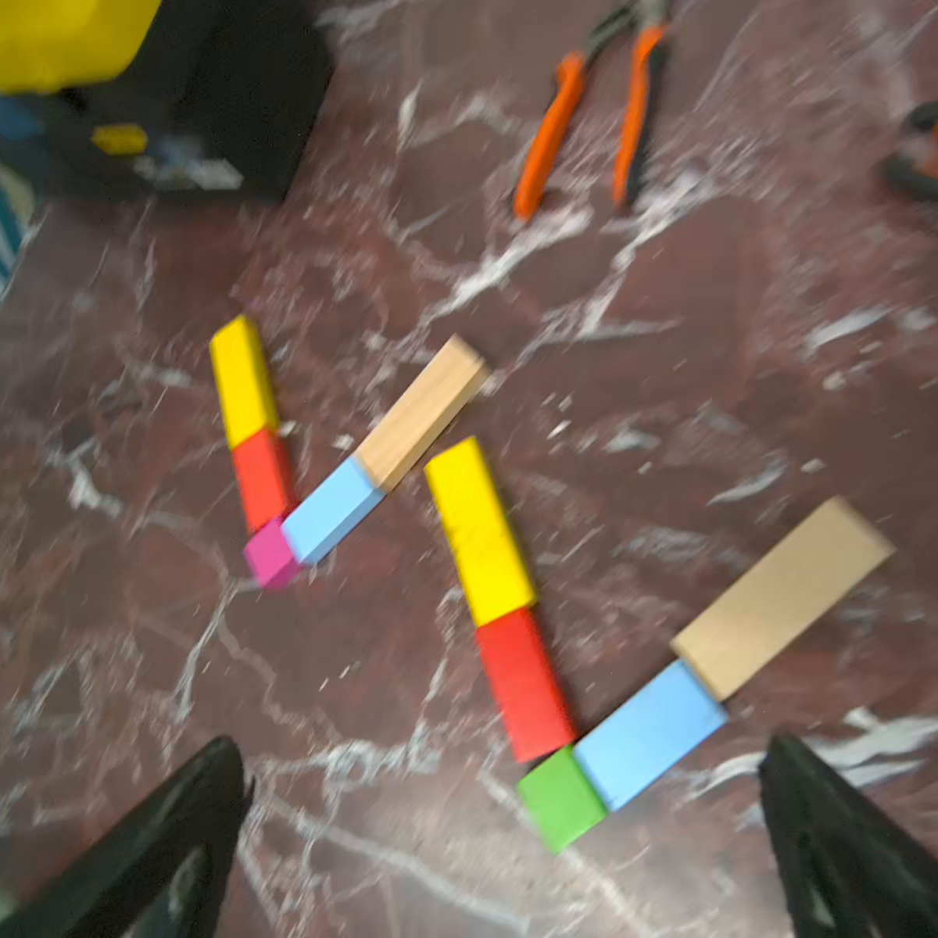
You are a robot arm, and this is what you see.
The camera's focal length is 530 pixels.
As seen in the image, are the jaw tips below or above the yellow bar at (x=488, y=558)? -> below
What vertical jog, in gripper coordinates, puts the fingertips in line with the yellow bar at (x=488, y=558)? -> down: 77 millimeters
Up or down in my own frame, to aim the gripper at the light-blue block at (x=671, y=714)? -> down
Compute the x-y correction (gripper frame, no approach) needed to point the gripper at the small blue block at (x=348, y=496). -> left: 93 millimeters, then down: 70 millimeters
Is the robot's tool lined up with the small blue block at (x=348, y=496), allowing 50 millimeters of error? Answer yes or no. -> no
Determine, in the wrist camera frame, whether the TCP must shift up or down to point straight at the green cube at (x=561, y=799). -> down
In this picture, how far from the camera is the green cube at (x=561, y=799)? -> 234 millimeters
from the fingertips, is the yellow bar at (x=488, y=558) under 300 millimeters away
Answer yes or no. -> yes
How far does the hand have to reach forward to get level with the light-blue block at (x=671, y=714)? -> 96 millimeters
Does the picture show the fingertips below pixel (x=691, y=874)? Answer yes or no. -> no
